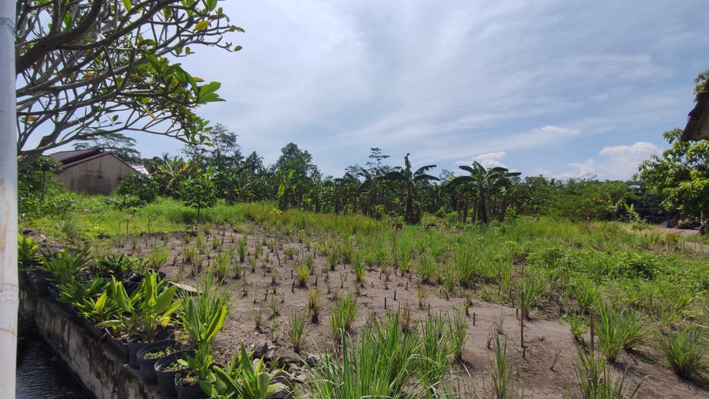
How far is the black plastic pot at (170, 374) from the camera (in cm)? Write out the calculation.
Edge pixels: (187, 350), (167, 398)
True size ≈ 34.0 cm
Size in the image = sqrt((187 - 167)^2 + (398 - 350)^2) = 52 px
Focal length ≈ 340 px
Distance from the camera = focal length * true size / size in the image = 340 * 34.0 / 52 = 222.3 cm
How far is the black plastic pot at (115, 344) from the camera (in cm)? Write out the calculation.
Edge pixels: (105, 335), (129, 356)
True size ≈ 25.2 cm
Size in the image = sqrt((129 - 105)^2 + (356 - 335)^2) = 32 px
Distance from the camera = focal length * true size / size in the image = 340 * 25.2 / 32 = 267.8 cm
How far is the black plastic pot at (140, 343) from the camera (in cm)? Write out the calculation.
Edge pixels: (131, 366), (167, 329)
True size ≈ 38.7 cm
Size in the image = sqrt((167 - 131)^2 + (366 - 329)^2) = 52 px
Distance from the camera = focal length * true size / size in the image = 340 * 38.7 / 52 = 253.0 cm
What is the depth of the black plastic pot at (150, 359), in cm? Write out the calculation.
Edge pixels: (173, 340), (145, 383)
True size ≈ 35.5 cm
Size in the image = sqrt((173 - 145)^2 + (383 - 340)^2) = 51 px
Distance from the camera = focal length * true size / size in the image = 340 * 35.5 / 51 = 236.7 cm
